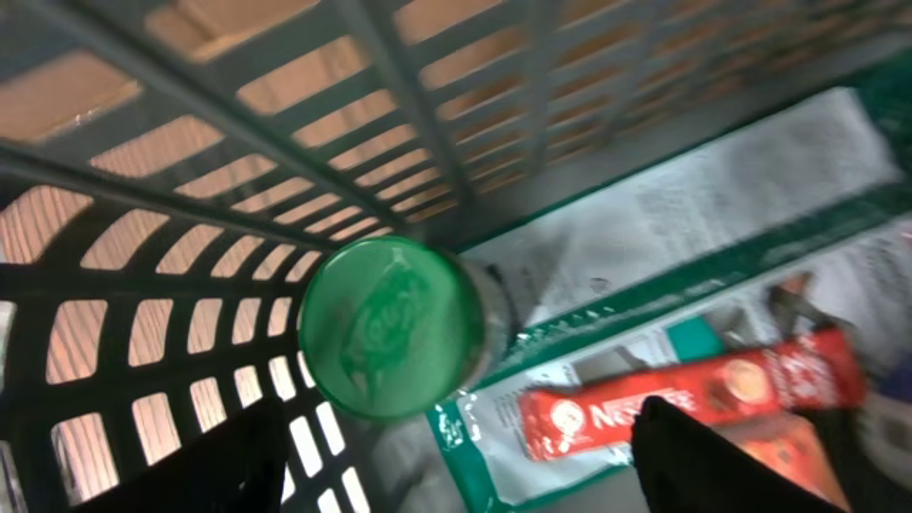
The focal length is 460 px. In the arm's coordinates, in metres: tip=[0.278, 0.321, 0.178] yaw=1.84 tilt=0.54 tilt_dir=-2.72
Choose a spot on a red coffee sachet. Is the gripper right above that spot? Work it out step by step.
Red coffee sachet: pixel (802, 372)
Spot straight below the gripper: (473, 367)
Offset right in the image: about 0.148 m
Offset up in the image: about -0.008 m
Image right, in the arm's axes = (cos(yaw), sin(yaw)) = (cos(1.84), sin(1.84)) = (-0.266, 0.964)
Image up, in the arm's axes = (-sin(yaw), cos(yaw)) = (-0.964, -0.266)
Move = offset right * image right + offset up * image up = 0.148 * (-0.266, 0.964) + (-0.008) * (-0.964, -0.266) = (-0.032, 0.145) m
New position = tip + move = (0.278, 0.321) + (-0.032, 0.145) = (0.246, 0.466) m
Distance to move = sqrt((-0.032)^2 + 0.145^2) = 0.148 m
Lined up (within 0.02 m)? 0.148 >= 0.02, so no
